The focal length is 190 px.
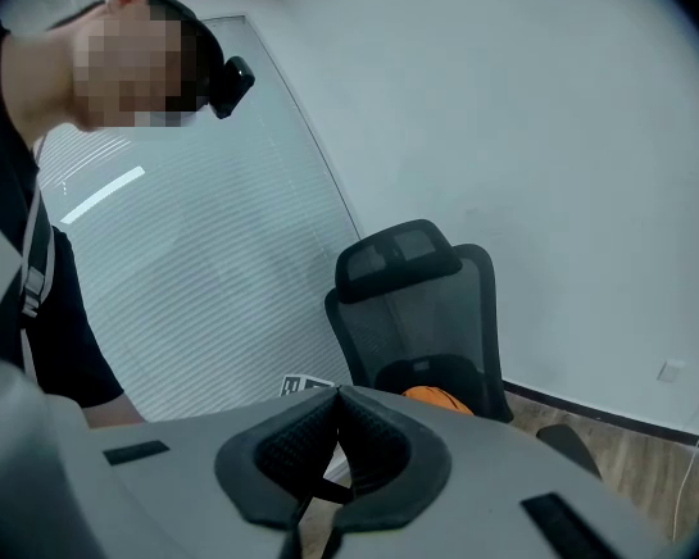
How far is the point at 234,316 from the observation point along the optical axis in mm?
545

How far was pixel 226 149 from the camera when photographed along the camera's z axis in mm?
515

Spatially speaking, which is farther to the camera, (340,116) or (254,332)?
(340,116)

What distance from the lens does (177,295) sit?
18.09 inches

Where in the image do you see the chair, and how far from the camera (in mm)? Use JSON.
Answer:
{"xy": [421, 299], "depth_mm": 551}

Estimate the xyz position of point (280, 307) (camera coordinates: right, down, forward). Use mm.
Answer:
(-232, 91, 621)

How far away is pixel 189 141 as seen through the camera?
1.468 feet

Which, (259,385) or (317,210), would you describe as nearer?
(259,385)

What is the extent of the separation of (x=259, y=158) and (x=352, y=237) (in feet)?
1.46

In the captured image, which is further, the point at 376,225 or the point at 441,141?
the point at 376,225

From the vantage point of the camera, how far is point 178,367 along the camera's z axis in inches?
17.72

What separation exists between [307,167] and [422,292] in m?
0.60

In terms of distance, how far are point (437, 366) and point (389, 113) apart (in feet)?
2.87

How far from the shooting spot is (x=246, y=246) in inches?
22.33

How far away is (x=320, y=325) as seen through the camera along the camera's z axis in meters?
0.69

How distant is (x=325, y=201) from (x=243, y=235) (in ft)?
1.05

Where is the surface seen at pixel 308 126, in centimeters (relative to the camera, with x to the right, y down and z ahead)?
(-15.6, -60.6, 64.8)

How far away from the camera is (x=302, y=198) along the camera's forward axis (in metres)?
0.66

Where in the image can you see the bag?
[436,401]
